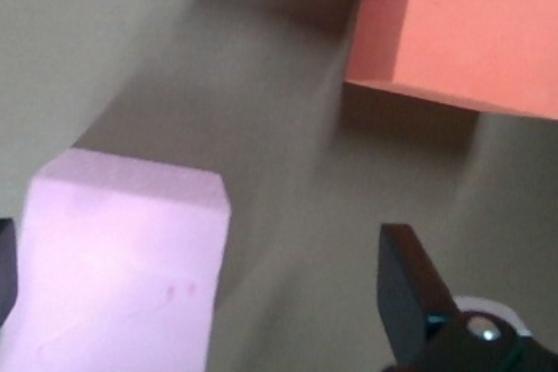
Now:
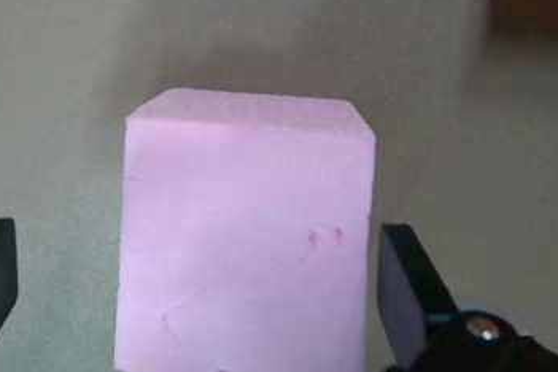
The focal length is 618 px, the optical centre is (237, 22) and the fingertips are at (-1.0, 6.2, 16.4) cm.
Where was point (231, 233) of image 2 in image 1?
[105, 280]
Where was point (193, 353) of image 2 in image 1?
out of view
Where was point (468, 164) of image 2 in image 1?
[309, 236]
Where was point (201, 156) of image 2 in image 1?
[88, 214]
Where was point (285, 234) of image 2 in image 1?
[149, 285]
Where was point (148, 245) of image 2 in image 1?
[35, 286]
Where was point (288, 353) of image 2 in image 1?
out of view
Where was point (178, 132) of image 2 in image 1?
[73, 193]
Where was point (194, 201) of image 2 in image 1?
[78, 251]
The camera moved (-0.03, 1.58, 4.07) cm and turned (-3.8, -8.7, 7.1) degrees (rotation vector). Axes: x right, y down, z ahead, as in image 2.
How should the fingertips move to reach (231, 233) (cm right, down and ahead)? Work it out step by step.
Match in image 1: (105, 280)
Lens distortion: small
Without the rotation = (105, 280) rotated by (3.8, 8.7, -7.1) degrees = (231, 237)
Shift in y = 237 - 233 = 4 px, too small to triangulate
Depth ~ 14.6 cm
Right of the camera = (x - centre x) * depth / focal length = (231 - 237) * 14.6 / 618 = -0.1 cm
Down from the camera = (y - centre y) * depth / focal length = (233 - 22) * 14.6 / 618 = 5.0 cm
Offset = (right, down, depth) - fingertips = (-0.1, 5.0, 14.6) - (-1.0, 6.2, 16.4) = (0.9, -1.2, -1.8) cm
Between the fingers? maybe
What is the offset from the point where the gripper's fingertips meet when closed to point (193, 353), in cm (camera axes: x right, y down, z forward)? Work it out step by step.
Match in image 1: out of view, so can't triangulate
Depth ~ 14.7 cm
Right of the camera = (x - centre x) * depth / focal length = (193 - 237) * 14.7 / 618 = -1.0 cm
Down from the camera = (y - centre y) * depth / focal length = (353 - 22) * 14.7 / 618 = 7.9 cm
Offset = (right, down, depth) - fingertips = (-1.0, 7.9, 14.7) - (-1.0, 6.2, 16.4) = (0.0, 1.7, -1.7) cm
Between the fingers? maybe
